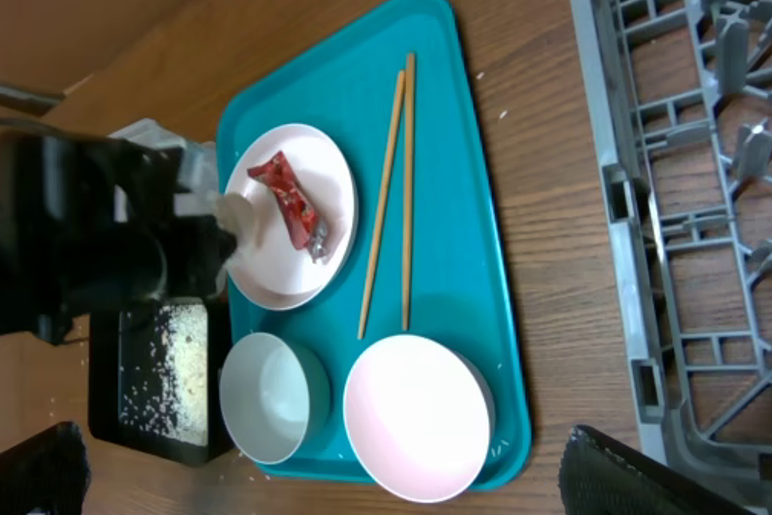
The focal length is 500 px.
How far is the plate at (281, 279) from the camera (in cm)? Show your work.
Physical size ≈ 18.1 cm
Opposite edges: (288, 124), (295, 307)
Apparent size = sqrt((295 - 288)^2 + (307 - 124)^2) = 183 px
Distance = focal length * physical size / apparent size = 500 * 18.1 / 183 = 49.5 cm
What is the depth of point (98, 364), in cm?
70.0
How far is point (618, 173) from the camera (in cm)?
24.7
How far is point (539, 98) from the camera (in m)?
0.366
